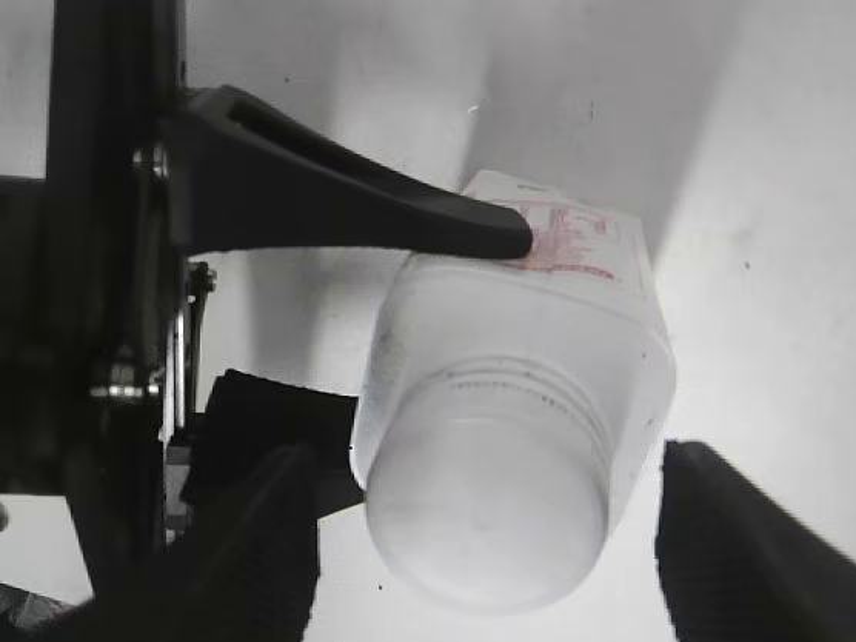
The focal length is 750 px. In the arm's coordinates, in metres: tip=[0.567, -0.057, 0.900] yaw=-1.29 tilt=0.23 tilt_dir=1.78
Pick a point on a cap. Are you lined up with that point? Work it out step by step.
Cap: at (485, 525)
Where the gripper would land: (489, 500)
Error right in the image ≈ 0.000 m
Error up in the image ≈ -0.003 m
Image right, in the arm's axes = (cos(yaw), sin(yaw)) = (cos(-1.29), sin(-1.29)) = (0.277, -0.961)
Image up, in the arm's axes = (-sin(yaw), cos(yaw)) = (0.961, 0.277)
Move = error right * image right + error up * image up = 0.000 * (0.277, -0.961) + (-0.003) * (0.961, 0.277) = (-0.003, -0.001) m
New position = tip + move = (0.567, -0.057) + (-0.003, -0.001) = (0.564, -0.058) m
Length of the move = sqrt((-0.003)^2 + (-0.001)^2) = 0.003 m
Lined up (within 0.02 m)? 0.003 < 0.02, so yes
